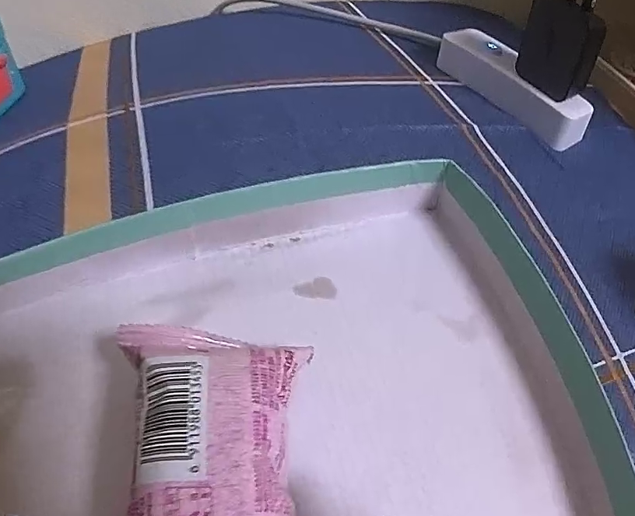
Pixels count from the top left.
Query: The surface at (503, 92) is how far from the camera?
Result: Close to 31.0cm.
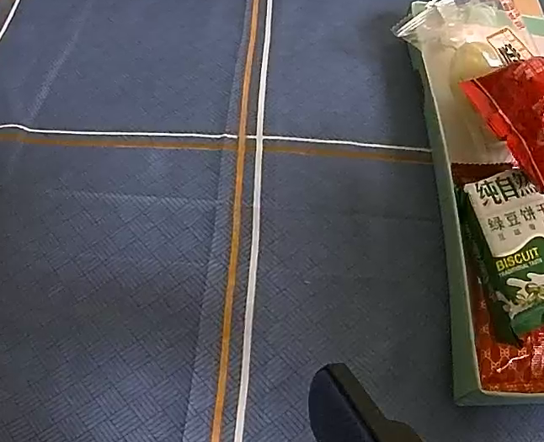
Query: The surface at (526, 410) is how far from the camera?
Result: Close to 20.9cm.
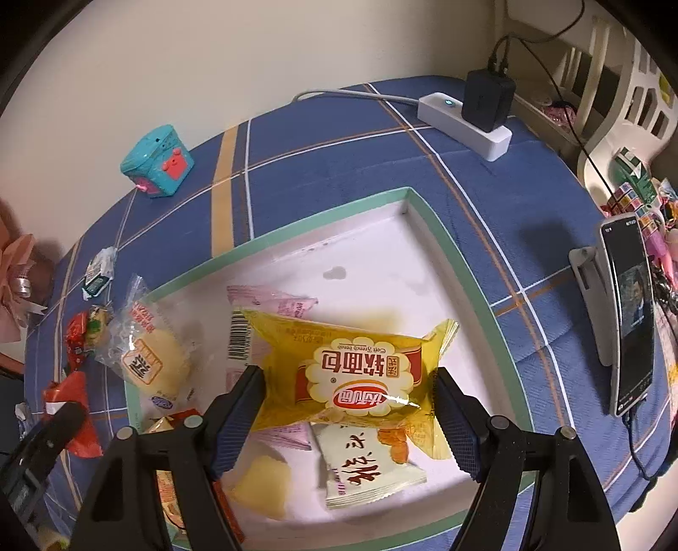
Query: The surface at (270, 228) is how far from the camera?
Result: Close to 22.4cm.
